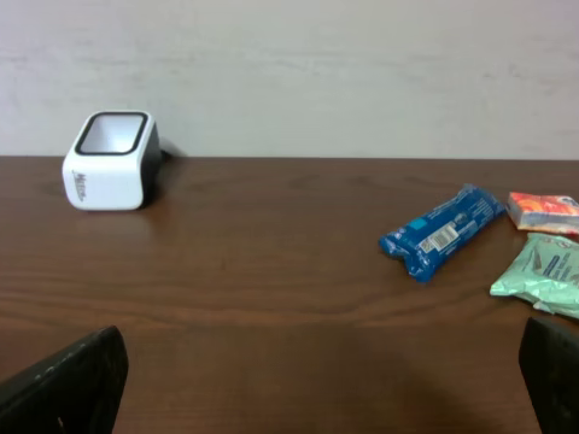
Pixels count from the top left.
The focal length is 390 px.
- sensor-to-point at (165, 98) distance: 57 cm.
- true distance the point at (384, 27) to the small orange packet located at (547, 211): 31 cm.
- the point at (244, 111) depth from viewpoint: 58 cm.
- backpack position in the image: Not visible.
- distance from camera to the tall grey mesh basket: No tall grey mesh basket visible.
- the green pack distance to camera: 32 cm.
